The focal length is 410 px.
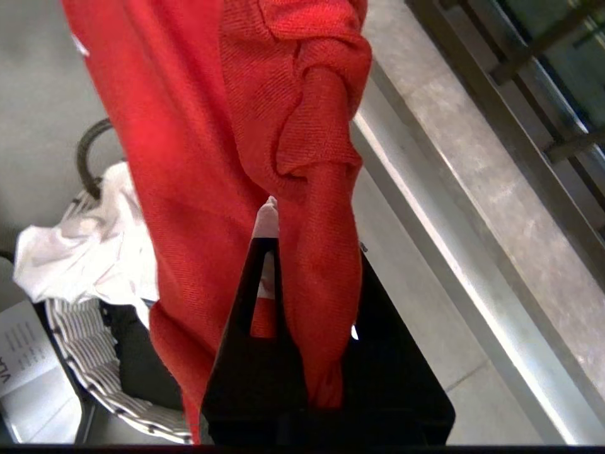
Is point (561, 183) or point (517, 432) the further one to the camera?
point (517, 432)

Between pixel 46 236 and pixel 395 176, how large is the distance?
58.4 centimetres

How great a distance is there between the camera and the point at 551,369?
27.49 inches

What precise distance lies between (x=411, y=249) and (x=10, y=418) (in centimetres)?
72.5

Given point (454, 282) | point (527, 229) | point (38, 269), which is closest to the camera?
point (38, 269)

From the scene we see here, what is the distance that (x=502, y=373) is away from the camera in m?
0.83

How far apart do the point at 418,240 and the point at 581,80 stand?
15.35 inches

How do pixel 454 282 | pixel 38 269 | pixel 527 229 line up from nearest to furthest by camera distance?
pixel 38 269 → pixel 527 229 → pixel 454 282

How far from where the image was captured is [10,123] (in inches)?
29.69

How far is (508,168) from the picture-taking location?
1.936ft

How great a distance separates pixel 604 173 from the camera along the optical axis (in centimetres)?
55.5

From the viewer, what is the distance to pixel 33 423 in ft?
1.63

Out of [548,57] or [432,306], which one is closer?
[548,57]

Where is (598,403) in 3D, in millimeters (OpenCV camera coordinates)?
(403, 241, 593)

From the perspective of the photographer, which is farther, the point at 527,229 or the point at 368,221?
the point at 368,221

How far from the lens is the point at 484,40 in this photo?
1.890ft

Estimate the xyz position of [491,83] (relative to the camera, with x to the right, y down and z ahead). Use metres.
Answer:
(0.253, -0.193, 0.574)

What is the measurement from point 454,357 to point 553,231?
14.16 inches

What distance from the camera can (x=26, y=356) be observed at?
50.0 centimetres

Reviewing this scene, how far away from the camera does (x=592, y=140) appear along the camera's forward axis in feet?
1.75

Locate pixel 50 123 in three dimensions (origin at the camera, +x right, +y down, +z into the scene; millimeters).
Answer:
(-500, -205, 767)

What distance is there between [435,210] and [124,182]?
0.53 m

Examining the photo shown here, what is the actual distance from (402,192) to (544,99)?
0.930ft
